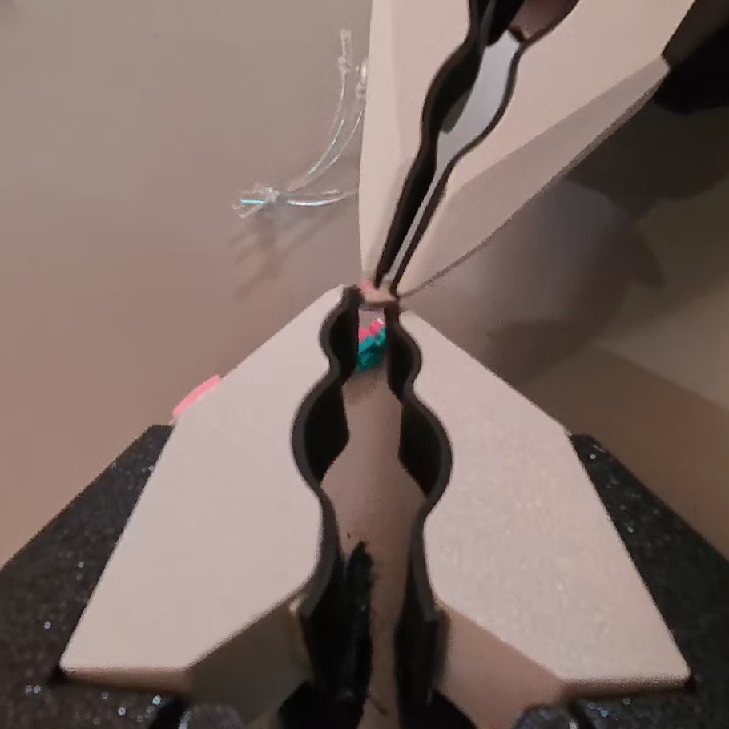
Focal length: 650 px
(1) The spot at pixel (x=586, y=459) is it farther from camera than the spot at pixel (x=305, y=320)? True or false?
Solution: false
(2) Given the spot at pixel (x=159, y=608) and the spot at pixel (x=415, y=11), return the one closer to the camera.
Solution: spot at pixel (x=159, y=608)
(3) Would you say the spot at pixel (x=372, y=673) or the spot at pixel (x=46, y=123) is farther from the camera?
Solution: spot at pixel (x=46, y=123)
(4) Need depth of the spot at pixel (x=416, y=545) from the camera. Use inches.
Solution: 3.0
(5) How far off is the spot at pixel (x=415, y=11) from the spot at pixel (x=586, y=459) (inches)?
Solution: 3.6
